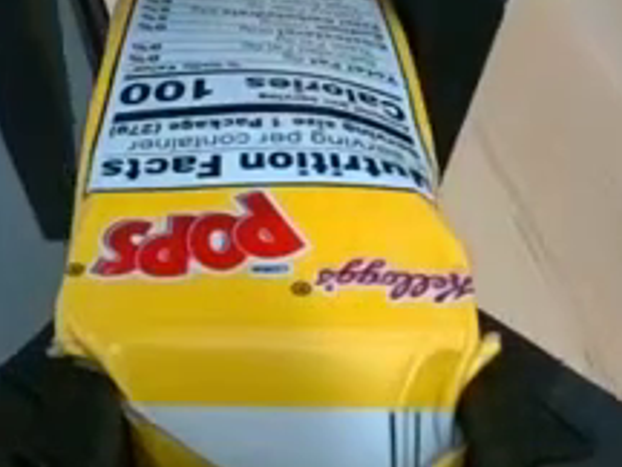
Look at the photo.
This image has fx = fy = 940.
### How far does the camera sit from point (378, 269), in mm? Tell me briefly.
About 84mm from the camera.

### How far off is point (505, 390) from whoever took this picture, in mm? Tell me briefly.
Its depth is about 76mm.

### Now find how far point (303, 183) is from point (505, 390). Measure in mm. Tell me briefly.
28mm or so.

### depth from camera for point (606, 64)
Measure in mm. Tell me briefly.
Close to 313mm.

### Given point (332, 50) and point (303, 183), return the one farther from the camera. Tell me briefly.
Point (332, 50) sits farther back.

